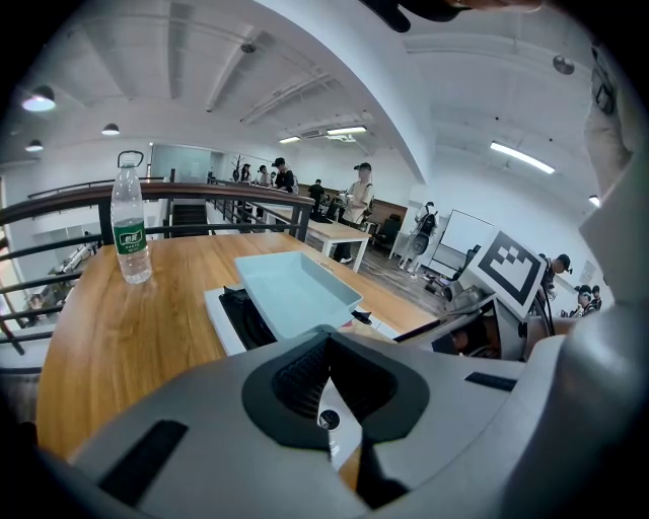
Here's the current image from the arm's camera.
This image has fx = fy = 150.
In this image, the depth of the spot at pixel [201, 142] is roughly 3.5 m.
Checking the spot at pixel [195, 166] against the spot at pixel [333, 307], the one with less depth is the spot at pixel [333, 307].
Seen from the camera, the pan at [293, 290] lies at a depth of 0.3 m.
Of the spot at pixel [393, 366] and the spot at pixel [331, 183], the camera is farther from the spot at pixel [331, 183].
